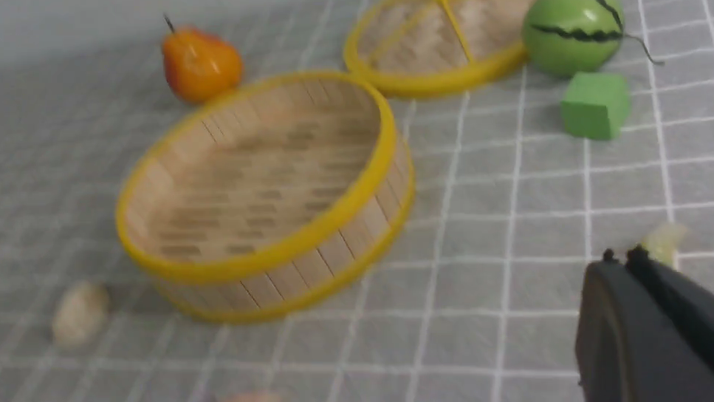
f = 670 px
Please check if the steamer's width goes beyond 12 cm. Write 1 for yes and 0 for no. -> 1
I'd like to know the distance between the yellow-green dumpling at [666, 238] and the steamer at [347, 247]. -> Around 19.7 cm
